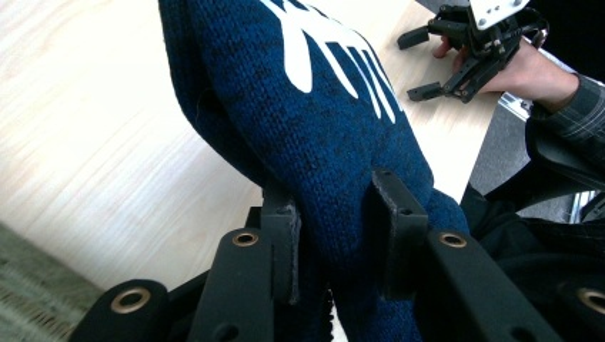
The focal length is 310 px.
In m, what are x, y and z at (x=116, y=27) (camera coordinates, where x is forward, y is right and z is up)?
(0.354, -0.215, 0.166)

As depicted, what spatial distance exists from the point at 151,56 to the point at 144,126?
8.9cm

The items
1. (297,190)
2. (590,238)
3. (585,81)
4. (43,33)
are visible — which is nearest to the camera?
(297,190)

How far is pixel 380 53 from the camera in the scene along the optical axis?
1.416 feet

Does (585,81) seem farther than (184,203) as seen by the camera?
Yes

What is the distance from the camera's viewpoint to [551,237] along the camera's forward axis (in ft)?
1.57

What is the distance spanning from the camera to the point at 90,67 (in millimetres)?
333

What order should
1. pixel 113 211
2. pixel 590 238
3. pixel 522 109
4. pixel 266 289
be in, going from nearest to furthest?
pixel 266 289
pixel 113 211
pixel 590 238
pixel 522 109

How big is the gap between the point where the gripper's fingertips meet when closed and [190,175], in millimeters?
242

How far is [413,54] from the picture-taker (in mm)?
444

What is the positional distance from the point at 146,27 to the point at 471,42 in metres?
0.39

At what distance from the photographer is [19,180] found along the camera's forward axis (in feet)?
0.94

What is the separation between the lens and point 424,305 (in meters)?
0.07

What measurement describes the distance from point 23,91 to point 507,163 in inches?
58.65

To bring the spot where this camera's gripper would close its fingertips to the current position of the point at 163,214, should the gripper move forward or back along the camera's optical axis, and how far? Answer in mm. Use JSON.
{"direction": "forward", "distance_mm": 190}

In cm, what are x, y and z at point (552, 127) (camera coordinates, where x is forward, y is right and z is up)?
(41.6, 33.9, 5.9)

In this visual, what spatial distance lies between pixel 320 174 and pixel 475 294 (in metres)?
0.04

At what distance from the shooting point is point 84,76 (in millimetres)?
329

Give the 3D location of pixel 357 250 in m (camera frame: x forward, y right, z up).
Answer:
(0.089, 0.016, -0.023)

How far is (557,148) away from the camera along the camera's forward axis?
0.43 meters

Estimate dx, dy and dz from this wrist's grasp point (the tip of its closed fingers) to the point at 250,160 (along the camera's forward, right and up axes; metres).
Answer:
(0.002, -0.029, 0.012)

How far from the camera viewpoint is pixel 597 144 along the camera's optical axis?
1.312ft

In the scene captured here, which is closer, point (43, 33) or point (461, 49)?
point (43, 33)

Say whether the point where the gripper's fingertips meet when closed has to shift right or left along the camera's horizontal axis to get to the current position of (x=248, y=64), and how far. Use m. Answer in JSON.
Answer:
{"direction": "left", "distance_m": 0.024}

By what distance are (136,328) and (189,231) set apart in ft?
0.88

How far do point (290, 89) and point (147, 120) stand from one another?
292 millimetres

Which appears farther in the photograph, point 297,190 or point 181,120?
point 181,120
